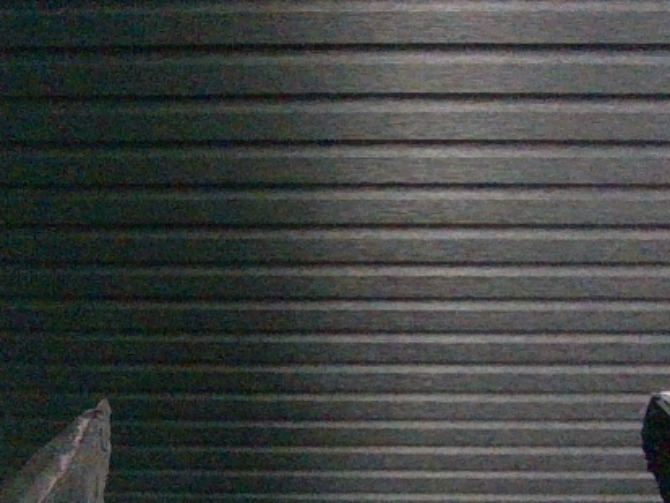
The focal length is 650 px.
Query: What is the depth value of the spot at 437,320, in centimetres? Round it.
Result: around 38 centimetres
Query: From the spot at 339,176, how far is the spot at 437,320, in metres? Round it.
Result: around 0.11 metres
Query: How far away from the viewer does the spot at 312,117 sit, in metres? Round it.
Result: around 0.32 metres
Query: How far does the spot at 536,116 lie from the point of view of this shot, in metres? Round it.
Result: around 0.32 metres
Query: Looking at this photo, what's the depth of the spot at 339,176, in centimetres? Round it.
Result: around 33 centimetres
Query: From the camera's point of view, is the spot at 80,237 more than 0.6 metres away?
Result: nope
